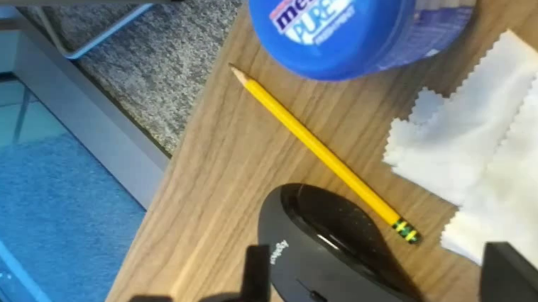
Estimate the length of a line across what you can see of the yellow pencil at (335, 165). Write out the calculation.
True size ≈ 14.8 cm
Edges: (230, 68), (418, 242)
Apparent size = √((418 − 230)² + (242 − 68)²) = 256 px
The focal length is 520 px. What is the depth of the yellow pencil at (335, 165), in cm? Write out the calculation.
Distance from the camera = focal length × true size ÷ apparent size = 520 × 14.8 ÷ 256 = 30.1 cm
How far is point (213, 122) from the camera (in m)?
0.331
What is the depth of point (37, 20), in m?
1.479
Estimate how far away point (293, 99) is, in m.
0.294
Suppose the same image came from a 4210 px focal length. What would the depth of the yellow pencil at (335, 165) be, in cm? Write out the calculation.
Distance from the camera = focal length × true size ÷ apparent size = 4210 × 14.8 ÷ 256 = 243.4 cm
